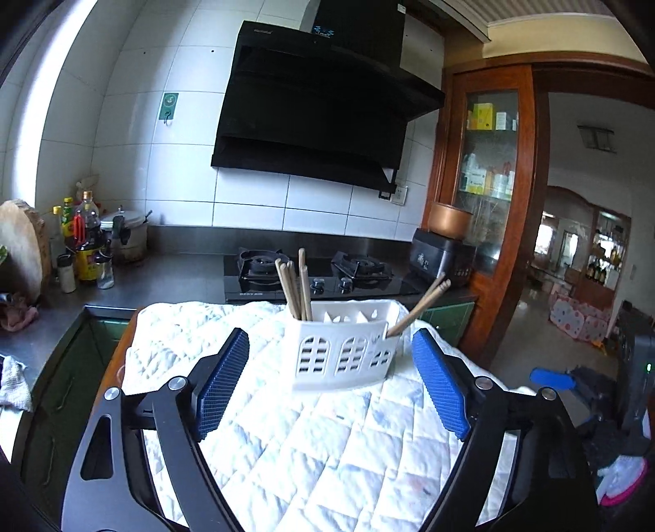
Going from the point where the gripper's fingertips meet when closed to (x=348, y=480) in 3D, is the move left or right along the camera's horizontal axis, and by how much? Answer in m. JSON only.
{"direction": "right", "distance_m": 0.023}

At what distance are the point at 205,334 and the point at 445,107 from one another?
1678 millimetres

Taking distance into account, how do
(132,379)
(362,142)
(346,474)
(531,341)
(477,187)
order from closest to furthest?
(346,474), (132,379), (362,142), (477,187), (531,341)

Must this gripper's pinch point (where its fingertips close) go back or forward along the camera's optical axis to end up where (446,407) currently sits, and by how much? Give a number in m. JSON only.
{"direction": "back", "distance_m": 0.054}

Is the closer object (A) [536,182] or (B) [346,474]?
(B) [346,474]

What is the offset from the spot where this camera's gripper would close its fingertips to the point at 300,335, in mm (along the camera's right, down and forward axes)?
(-42, 64, 212)

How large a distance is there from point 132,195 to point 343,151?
979 mm

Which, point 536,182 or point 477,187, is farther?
point 477,187

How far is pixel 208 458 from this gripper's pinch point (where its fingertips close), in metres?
0.276

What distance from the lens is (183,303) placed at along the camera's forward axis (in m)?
0.561

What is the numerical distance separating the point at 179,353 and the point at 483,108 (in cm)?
171.7

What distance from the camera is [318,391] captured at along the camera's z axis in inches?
15.22

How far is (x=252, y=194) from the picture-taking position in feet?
3.486

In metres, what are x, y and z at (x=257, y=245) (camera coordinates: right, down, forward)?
(-0.335, -0.086, 1.121)

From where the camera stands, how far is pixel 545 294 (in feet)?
12.994

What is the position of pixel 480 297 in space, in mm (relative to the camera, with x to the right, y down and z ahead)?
(759, 168, 1114)

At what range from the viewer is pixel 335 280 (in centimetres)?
99.8

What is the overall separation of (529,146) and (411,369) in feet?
3.713

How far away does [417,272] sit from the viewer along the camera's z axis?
1173mm

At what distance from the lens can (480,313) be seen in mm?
1106

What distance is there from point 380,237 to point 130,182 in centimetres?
132.2

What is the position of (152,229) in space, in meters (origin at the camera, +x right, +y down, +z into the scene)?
(-0.773, -0.150, 0.890)

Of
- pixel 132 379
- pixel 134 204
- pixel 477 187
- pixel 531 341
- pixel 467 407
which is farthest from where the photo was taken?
pixel 531 341

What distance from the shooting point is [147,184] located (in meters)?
0.844

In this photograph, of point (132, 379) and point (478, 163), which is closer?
point (132, 379)

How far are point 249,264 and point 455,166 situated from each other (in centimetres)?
123.2

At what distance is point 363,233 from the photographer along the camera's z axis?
1.358 metres
